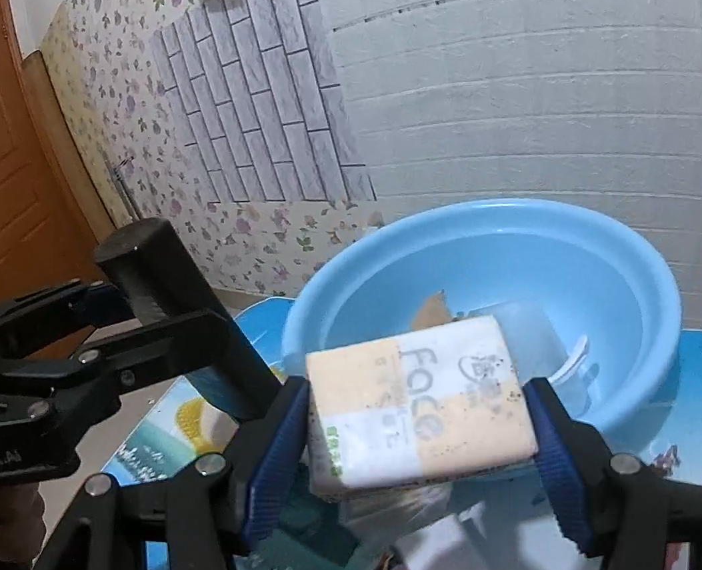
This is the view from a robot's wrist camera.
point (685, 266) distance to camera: 60.7 cm.
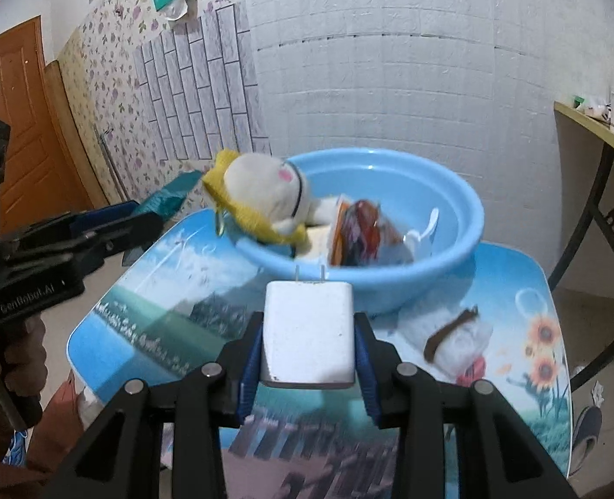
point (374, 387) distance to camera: 7.2 cm.
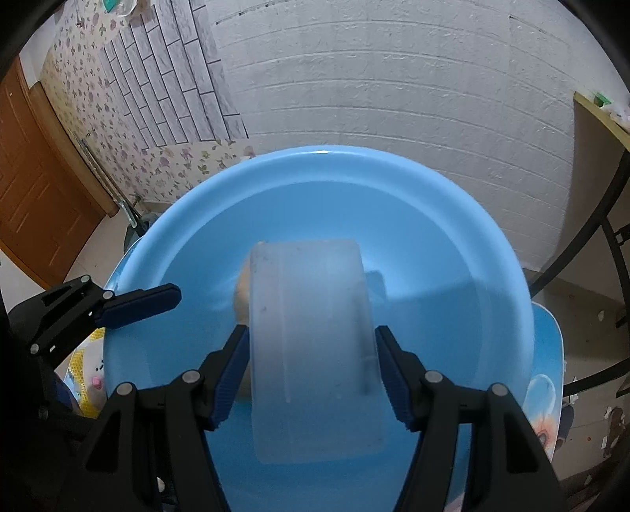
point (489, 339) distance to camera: 9.6 cm.
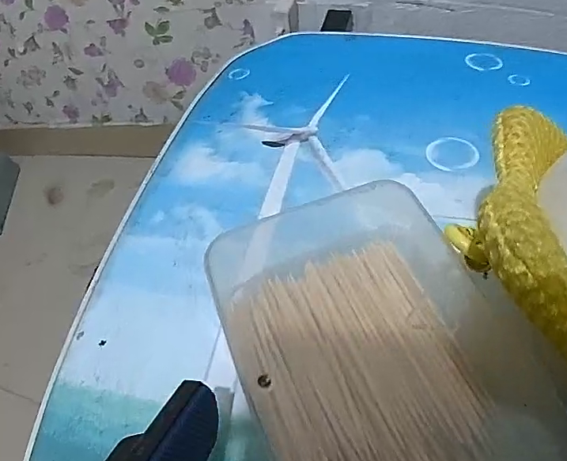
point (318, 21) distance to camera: 73.6 cm.
